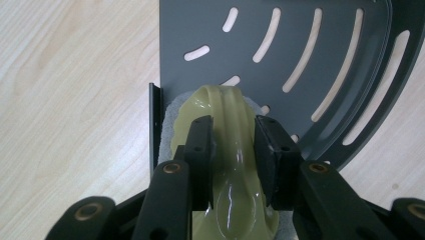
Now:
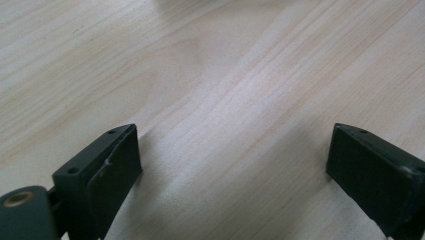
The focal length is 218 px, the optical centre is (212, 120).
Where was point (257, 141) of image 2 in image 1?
out of view
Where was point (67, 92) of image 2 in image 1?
out of view
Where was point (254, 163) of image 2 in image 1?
out of view
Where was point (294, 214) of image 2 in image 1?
out of view
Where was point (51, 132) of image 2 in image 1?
out of view
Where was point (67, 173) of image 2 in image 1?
on the gripper
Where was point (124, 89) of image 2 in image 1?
out of view
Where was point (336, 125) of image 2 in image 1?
on the gripper
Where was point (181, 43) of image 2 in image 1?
out of view
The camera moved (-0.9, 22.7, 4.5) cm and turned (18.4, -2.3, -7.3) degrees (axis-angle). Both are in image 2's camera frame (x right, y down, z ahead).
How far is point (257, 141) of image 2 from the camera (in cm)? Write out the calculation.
Match in image 1: out of view, so can't triangulate
Depth by eye ≈ 10.3 cm
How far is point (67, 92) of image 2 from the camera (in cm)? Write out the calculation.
Match in image 1: out of view, so can't triangulate
Depth by eye ≈ 10.9 cm
